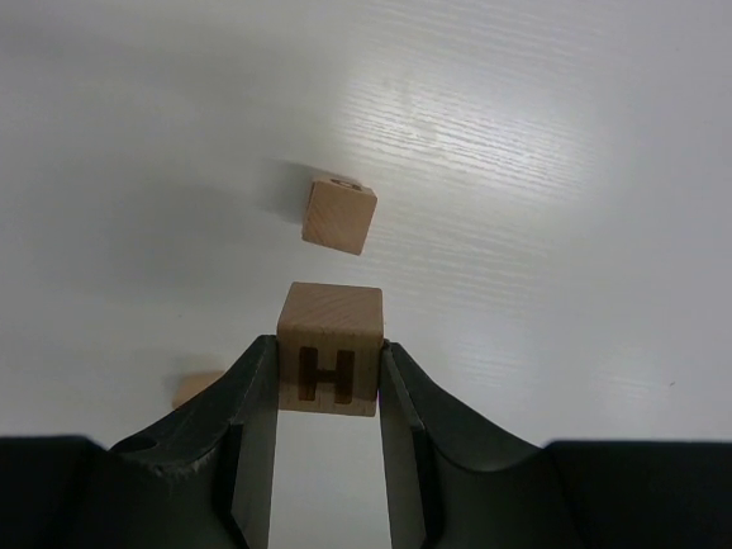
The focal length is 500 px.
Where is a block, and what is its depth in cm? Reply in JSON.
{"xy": [331, 325], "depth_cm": 13.2}
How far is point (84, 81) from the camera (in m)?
0.268
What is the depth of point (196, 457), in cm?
6.2
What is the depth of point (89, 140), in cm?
27.8
